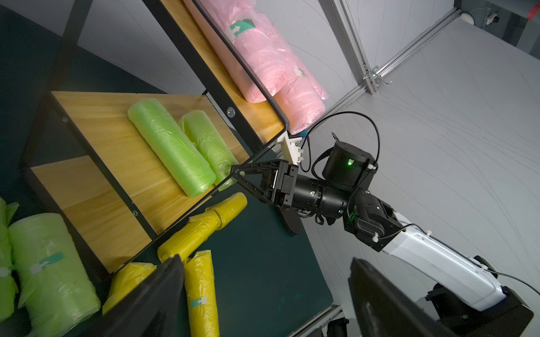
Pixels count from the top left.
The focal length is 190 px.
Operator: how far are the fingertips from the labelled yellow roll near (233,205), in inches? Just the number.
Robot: 17.7
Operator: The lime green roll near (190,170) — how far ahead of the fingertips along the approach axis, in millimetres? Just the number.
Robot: 165
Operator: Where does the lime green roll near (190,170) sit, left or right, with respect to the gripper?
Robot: left
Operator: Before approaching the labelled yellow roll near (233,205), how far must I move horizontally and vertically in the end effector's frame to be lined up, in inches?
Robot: 3.7 left, then 9.9 down
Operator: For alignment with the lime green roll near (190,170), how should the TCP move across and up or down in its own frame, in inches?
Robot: 4.1 left, then 1.5 down
